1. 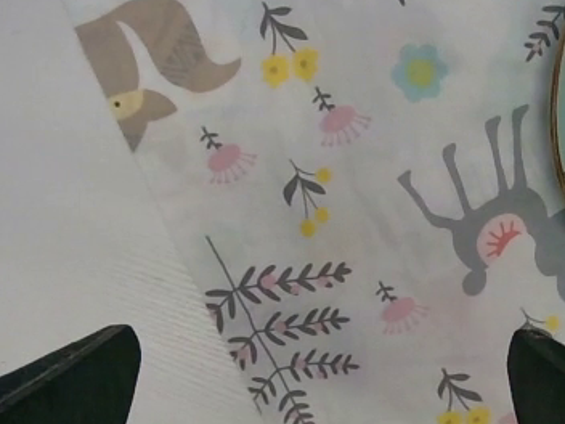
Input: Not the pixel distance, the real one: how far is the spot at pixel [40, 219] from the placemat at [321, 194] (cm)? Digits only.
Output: 13.8
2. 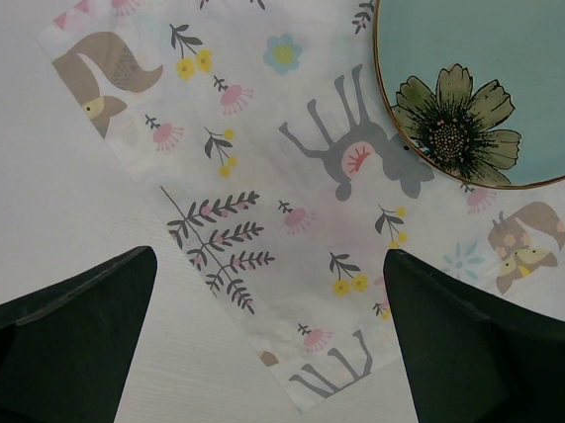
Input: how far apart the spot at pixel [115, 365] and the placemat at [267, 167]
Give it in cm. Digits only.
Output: 18.8
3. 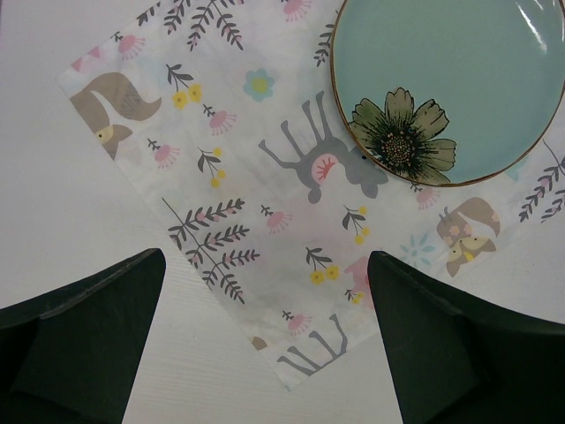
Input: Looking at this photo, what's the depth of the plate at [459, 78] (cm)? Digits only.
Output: 29.3
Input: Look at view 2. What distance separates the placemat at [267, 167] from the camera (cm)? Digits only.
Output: 28.1
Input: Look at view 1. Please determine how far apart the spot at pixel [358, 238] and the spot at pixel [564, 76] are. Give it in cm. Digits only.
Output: 12.3
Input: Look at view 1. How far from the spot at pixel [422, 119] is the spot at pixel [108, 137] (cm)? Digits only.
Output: 15.1
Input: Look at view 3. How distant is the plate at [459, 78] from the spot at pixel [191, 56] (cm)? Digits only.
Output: 22.8
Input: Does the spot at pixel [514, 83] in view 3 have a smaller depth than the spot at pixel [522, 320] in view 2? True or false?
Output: false
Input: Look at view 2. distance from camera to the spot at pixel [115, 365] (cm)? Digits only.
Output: 11.5
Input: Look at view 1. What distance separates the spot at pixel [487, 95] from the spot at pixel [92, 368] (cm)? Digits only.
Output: 23.5
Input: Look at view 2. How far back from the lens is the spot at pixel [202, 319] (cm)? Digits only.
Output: 30.9
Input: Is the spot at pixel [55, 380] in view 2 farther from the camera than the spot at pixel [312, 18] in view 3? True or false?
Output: false
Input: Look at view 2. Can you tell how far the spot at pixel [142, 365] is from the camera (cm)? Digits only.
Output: 31.8
